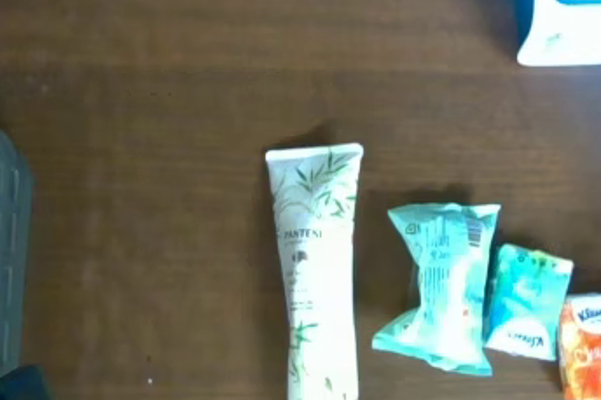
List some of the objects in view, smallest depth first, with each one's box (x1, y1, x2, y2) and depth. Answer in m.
light blue plastic packet: [372, 204, 500, 376]; 0.393 m
light blue plastic packet: [486, 245, 573, 362]; 0.402 m

